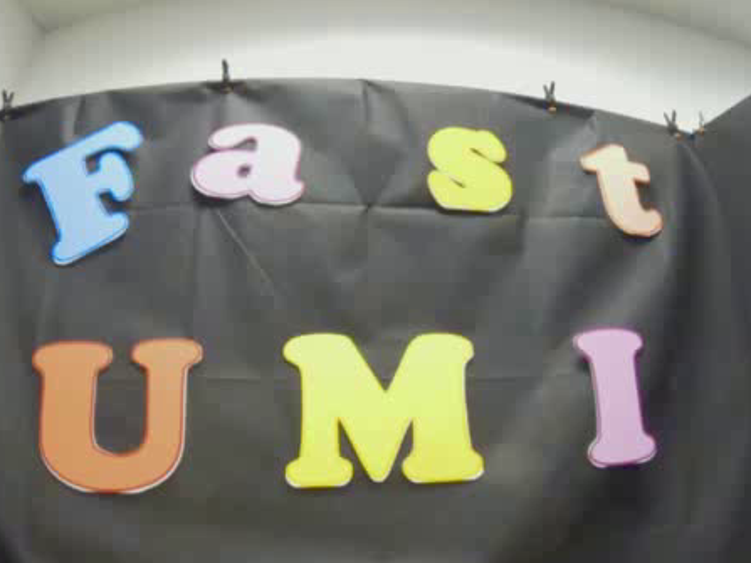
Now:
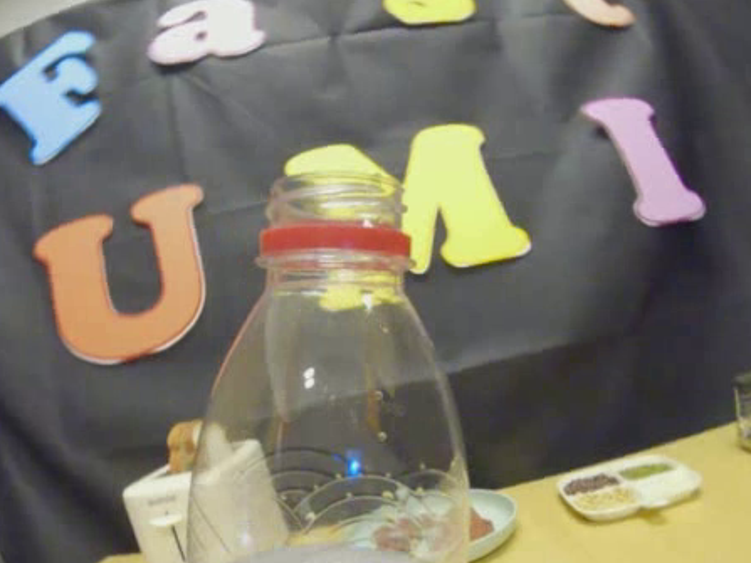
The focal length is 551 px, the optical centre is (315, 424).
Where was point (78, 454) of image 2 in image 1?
[34, 560]
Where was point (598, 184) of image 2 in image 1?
[564, 417]
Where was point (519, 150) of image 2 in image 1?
[503, 371]
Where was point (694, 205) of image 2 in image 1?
[646, 449]
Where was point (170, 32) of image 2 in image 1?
[216, 157]
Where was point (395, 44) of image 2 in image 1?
[423, 229]
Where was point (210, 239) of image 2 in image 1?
[198, 402]
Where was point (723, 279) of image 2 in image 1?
[651, 516]
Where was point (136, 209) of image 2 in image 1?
[138, 350]
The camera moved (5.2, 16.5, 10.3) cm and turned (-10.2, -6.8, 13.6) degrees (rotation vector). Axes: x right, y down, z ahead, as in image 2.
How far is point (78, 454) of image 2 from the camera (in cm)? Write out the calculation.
In image 1: (34, 560)
Lens distortion: too large to triangulate
Estimated depth ≈ 86.5 cm
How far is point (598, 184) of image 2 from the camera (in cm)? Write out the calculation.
In image 1: (564, 417)
Lens distortion: too large to triangulate
Estimated depth ≈ 75.7 cm
